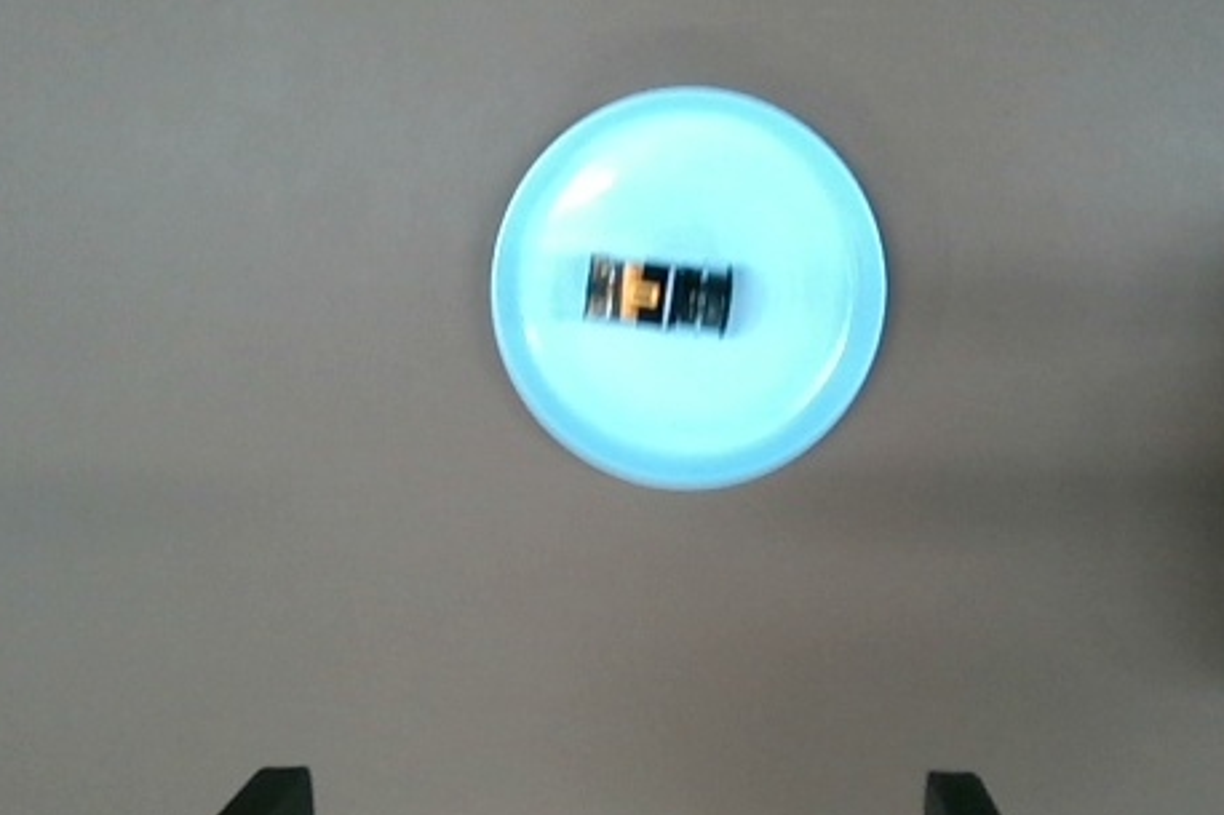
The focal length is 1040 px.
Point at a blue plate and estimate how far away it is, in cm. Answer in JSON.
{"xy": [624, 415], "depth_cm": 51.4}
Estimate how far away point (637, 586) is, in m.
0.539
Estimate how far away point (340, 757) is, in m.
0.564
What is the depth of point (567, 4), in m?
0.479
